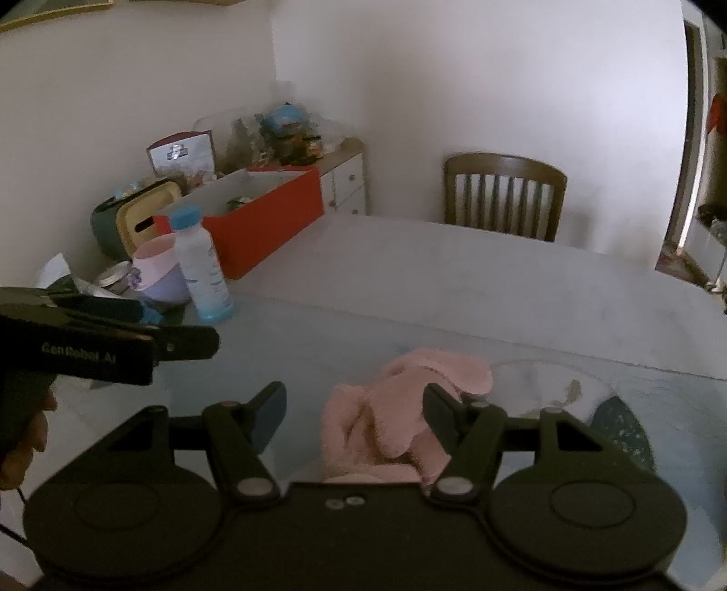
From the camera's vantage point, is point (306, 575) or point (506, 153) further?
point (506, 153)

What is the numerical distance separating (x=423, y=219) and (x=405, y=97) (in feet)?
1.639

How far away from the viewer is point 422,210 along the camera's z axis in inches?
51.07

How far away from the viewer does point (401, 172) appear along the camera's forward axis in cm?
123.1

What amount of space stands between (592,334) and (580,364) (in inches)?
2.55

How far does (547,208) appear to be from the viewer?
1055 mm

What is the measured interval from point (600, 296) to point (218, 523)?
21.57 inches

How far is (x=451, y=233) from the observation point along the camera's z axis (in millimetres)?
603

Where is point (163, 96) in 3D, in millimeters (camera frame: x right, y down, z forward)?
(-523, -578, 655)

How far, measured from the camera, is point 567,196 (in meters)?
1.047

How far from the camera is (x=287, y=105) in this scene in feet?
3.622

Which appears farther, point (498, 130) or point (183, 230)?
point (498, 130)

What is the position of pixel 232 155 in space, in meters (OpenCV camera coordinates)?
(-0.383, -0.477, 0.900)

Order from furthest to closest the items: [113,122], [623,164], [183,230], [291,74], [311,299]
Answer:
1. [291,74]
2. [623,164]
3. [113,122]
4. [311,299]
5. [183,230]

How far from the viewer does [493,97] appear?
94.0cm

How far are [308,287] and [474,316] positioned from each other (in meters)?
0.238

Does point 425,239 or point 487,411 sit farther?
point 425,239

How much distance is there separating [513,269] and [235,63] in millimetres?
1098

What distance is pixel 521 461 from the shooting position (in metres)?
0.236

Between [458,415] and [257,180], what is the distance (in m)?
0.764

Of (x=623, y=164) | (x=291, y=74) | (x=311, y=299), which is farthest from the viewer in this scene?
(x=291, y=74)

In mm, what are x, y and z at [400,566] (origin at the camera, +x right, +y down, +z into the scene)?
(6, 36, 38)

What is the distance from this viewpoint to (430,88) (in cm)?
99.8
